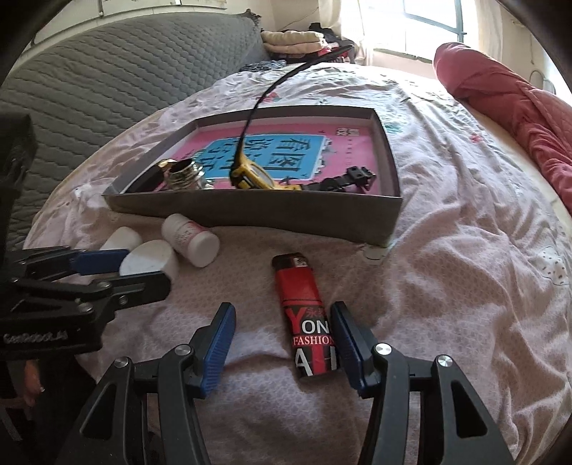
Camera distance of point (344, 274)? 13.0cm.
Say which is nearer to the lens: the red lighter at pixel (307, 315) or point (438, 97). The red lighter at pixel (307, 315).
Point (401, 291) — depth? 11.1cm.
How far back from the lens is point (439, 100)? 40.9cm.
